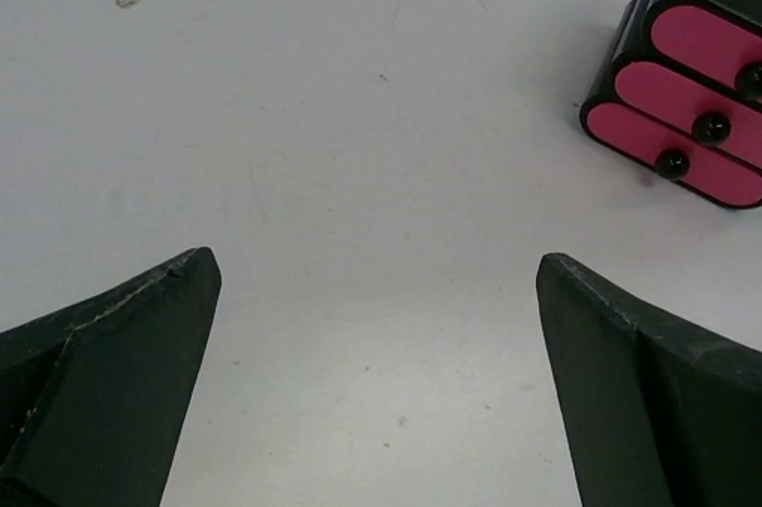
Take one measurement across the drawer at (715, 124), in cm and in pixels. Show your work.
Actual size: about 4.3 cm
Opposite edges: (706, 144), (729, 97)
Size in pixels = sqrt((729 - 706)^2 + (144 - 97)^2) = 52 px
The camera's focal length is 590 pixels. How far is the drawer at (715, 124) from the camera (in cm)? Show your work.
Depth = focal length * actual size / size in pixels = 590 * 4.3 / 52 = 48.8 cm
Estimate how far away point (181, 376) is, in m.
0.128
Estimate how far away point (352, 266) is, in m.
0.478
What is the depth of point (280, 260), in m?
0.469
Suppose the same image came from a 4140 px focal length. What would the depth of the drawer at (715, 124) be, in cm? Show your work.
Depth = focal length * actual size / size in pixels = 4140 * 4.3 / 52 = 342.3 cm
